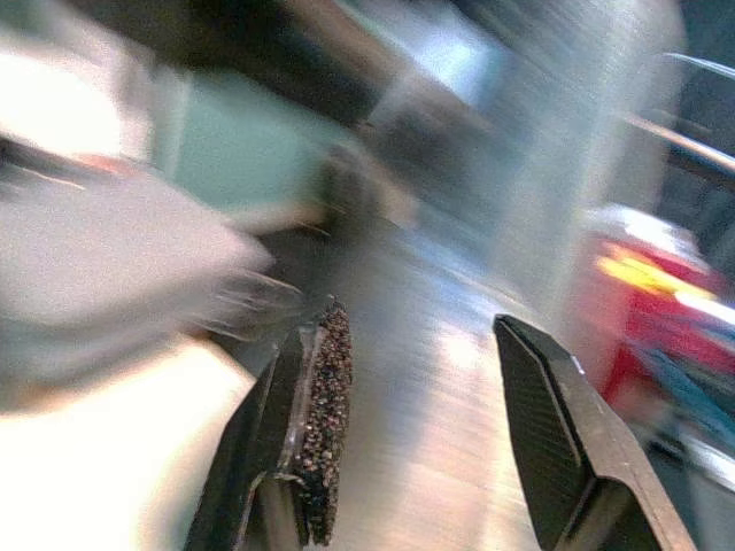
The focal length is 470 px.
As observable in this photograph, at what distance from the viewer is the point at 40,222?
846mm

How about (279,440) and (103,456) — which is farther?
(103,456)

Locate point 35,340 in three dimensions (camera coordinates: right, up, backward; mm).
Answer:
(-564, -115, -794)

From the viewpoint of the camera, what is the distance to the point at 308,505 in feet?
0.229

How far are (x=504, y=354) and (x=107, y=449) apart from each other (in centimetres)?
98.8

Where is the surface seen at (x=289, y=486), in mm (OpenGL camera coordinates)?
(-11, -31, -67)

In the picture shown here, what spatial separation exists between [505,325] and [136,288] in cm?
85.8

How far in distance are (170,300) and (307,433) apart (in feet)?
3.081

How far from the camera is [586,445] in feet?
0.232

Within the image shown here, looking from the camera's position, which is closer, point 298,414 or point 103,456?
point 298,414

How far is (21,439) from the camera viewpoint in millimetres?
852

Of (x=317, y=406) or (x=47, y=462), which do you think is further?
(x=47, y=462)

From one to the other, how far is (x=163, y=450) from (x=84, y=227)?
1.479 feet

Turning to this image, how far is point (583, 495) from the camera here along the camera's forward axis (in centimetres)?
6.8

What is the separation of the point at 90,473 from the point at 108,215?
0.480 meters

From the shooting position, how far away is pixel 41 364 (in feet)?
2.664

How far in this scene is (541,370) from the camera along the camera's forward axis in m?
0.086

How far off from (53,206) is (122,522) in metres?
0.585

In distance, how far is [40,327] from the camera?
2.542ft

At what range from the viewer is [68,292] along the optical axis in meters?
0.796

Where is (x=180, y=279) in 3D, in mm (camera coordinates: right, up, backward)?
(-354, -14, -888)
